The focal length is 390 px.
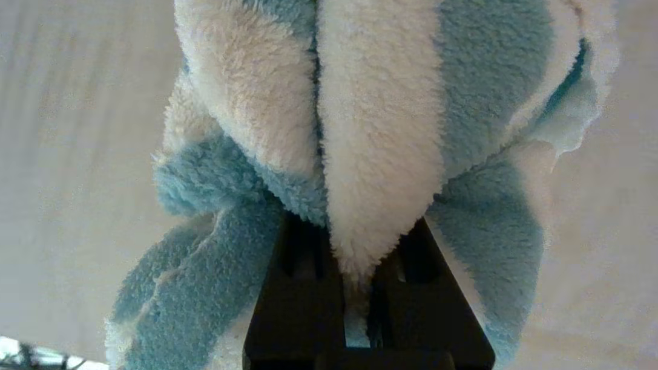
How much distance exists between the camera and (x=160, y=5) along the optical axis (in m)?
0.198

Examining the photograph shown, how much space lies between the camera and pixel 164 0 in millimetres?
197

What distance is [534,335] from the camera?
0.845 ft

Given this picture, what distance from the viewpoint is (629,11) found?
0.210m
